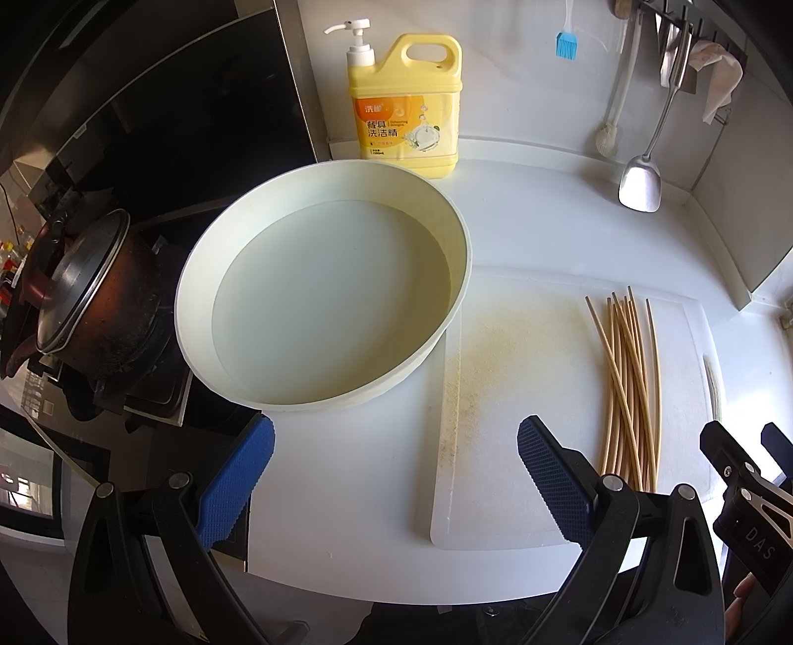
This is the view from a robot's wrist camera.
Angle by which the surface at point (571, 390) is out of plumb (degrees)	89 degrees
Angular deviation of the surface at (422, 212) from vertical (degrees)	8 degrees
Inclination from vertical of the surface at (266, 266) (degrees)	89 degrees
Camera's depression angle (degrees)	60 degrees
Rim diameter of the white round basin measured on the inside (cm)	28 cm
